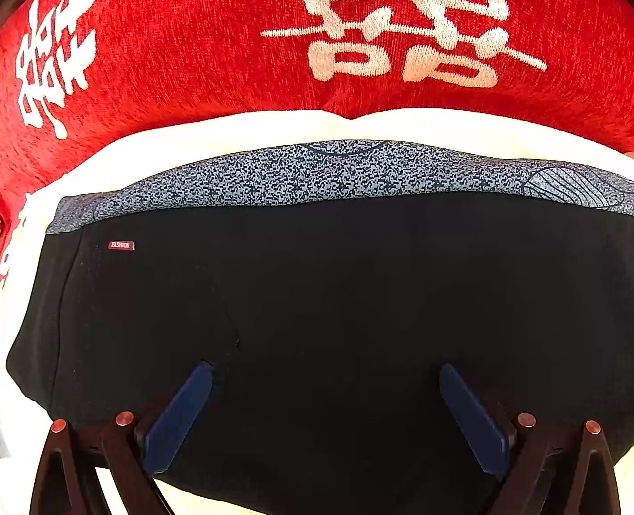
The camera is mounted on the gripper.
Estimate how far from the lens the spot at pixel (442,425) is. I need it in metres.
0.100
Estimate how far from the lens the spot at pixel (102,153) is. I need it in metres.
0.192
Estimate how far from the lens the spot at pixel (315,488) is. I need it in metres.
0.096
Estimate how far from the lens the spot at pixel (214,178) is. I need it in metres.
0.162
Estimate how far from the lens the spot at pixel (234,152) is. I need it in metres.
0.165
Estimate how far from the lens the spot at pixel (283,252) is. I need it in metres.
0.142
